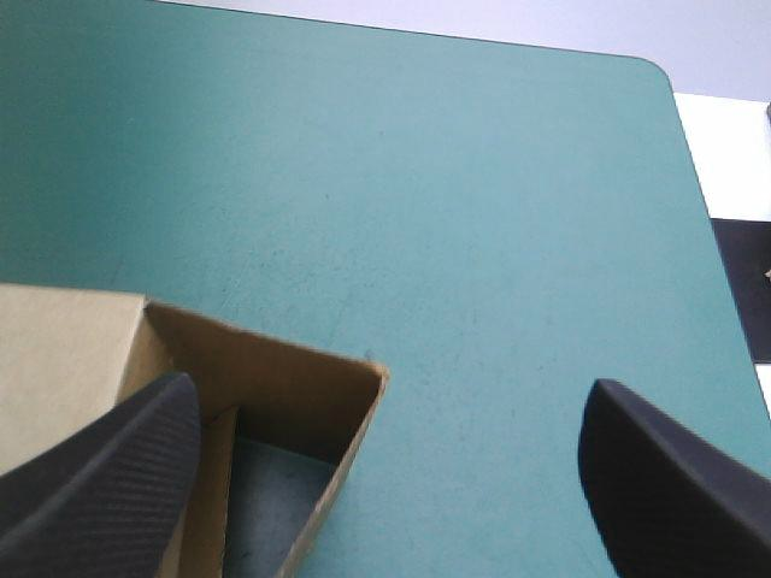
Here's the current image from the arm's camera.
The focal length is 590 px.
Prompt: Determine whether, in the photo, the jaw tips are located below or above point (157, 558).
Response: above

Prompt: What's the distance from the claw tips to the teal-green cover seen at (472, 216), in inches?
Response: 16.0 in

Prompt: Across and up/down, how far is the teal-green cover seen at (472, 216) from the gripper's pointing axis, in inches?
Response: 3.0 in to the right / 2.9 in down

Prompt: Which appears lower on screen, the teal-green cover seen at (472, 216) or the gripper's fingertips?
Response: the gripper's fingertips

